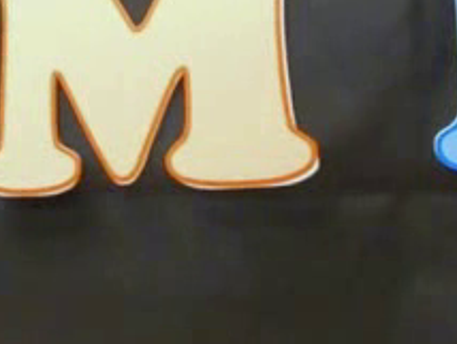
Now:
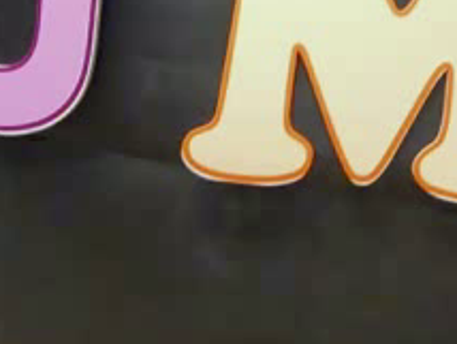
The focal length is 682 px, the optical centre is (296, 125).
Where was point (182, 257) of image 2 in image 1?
[4, 267]
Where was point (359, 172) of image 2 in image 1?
[120, 173]
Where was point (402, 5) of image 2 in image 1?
[138, 22]
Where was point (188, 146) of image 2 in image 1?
out of view
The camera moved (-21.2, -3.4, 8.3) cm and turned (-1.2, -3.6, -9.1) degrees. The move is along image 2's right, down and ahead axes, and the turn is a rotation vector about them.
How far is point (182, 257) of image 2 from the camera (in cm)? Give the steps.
Match in image 1: (4, 267)
Lens distortion: too large to triangulate
Depth by eye ~ 70.6 cm
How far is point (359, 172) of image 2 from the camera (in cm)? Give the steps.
Match in image 1: (120, 173)
Lens distortion: too large to triangulate
Depth by eye ~ 67.4 cm
